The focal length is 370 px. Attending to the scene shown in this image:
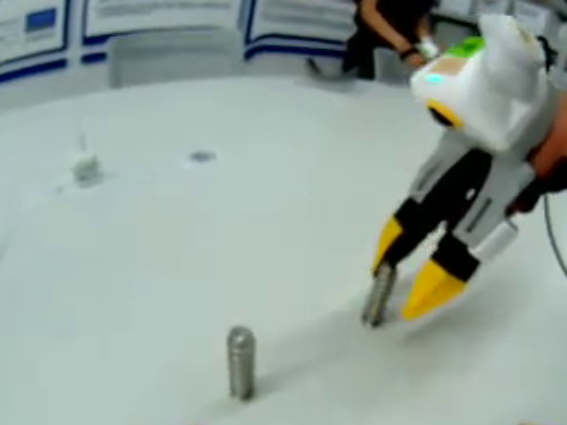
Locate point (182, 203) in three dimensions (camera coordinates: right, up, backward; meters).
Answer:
(-0.114, 0.012, -0.407)

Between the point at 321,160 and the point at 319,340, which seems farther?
the point at 321,160

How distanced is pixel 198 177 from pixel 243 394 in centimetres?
31.3

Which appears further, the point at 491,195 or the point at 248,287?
the point at 248,287

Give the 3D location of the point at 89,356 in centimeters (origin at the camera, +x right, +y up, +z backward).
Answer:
(-14.4, -9.5, -22.3)

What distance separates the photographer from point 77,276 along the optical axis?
29.0 centimetres

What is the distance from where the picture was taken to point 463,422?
0.20 meters

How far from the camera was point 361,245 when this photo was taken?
37.1 centimetres

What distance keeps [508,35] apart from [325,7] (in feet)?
8.48

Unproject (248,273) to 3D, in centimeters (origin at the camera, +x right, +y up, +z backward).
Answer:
(-3.1, -5.2, -31.7)

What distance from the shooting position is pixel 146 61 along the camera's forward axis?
3.102ft

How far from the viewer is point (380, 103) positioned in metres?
1.02

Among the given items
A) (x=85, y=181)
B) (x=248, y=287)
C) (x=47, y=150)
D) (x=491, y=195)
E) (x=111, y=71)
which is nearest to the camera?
(x=491, y=195)

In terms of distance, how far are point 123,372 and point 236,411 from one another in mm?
83

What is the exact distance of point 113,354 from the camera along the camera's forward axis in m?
0.23

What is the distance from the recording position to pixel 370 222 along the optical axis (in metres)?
0.41

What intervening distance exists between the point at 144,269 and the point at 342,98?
83.3 centimetres

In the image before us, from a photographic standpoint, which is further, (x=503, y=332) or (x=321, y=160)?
(x=321, y=160)

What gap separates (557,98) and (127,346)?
0.34 m

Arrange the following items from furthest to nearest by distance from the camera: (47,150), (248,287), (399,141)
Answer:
(399,141), (47,150), (248,287)

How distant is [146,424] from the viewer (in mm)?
187

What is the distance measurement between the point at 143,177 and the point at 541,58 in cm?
44.2

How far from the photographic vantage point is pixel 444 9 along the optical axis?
2.35m
